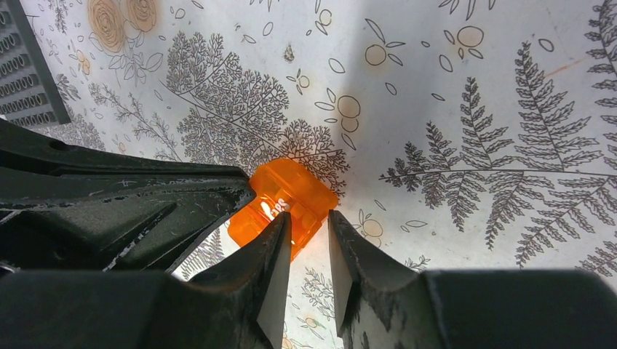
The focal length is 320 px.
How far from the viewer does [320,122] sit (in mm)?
149

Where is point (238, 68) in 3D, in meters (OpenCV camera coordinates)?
(-0.038, -0.057, 0.162)

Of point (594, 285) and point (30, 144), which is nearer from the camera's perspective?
point (594, 285)

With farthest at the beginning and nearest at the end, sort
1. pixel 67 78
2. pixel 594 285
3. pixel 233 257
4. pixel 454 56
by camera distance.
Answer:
pixel 67 78 > pixel 454 56 > pixel 233 257 > pixel 594 285

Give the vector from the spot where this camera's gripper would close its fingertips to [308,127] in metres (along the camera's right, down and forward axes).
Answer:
(0.000, -0.043, 0.004)

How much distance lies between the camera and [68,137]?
0.296m

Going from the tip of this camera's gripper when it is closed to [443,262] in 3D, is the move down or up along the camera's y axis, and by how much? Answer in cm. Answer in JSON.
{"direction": "down", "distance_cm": 2.0}

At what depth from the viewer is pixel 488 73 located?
107 mm

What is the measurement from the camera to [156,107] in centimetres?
21.0

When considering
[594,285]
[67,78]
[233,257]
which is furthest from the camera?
[67,78]

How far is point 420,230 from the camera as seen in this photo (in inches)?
5.61

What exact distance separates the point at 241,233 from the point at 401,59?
4.44 inches

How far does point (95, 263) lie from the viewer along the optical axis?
137 mm

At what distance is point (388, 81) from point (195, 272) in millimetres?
224

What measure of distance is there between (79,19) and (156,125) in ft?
0.304

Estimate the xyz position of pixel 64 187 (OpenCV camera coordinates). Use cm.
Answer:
(-9.2, 0.3, 11.5)

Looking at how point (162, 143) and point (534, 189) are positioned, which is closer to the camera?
point (534, 189)

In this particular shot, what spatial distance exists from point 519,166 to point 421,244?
53 millimetres

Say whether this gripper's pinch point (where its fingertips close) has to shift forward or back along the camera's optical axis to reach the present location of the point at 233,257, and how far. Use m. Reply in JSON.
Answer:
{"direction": "back", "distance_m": 0.060}

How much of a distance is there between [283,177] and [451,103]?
78 millimetres

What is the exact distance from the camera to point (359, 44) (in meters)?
0.126

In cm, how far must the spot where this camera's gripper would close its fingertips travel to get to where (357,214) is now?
2.5

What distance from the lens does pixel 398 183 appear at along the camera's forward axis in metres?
0.139

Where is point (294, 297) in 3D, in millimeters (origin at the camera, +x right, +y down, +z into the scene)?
(-11, 79, 208)

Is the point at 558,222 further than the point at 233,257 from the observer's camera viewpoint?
Yes

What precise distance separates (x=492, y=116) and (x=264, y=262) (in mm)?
93

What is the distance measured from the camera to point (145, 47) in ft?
0.635
